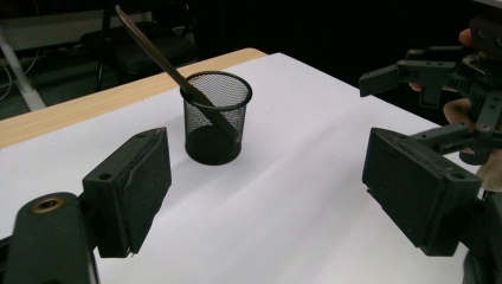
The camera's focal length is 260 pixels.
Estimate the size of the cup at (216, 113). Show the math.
Actual size: about 12.9 cm
Edge pixels: (216, 71), (216, 165)
Size in pixels = 165 - 71 = 94 px
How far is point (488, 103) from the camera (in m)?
0.19
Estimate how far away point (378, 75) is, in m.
0.26
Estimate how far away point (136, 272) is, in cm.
24.4
